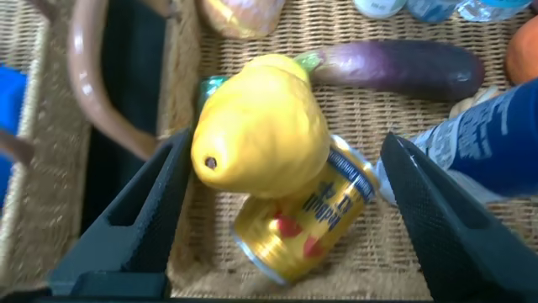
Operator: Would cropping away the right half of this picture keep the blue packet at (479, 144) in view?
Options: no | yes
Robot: no
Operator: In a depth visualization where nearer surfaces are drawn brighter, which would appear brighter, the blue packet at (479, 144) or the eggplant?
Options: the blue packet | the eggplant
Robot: the blue packet
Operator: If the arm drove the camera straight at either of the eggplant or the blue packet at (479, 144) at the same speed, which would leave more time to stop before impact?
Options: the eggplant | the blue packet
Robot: the eggplant
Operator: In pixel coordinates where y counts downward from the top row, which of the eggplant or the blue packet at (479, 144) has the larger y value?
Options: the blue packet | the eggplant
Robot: the blue packet
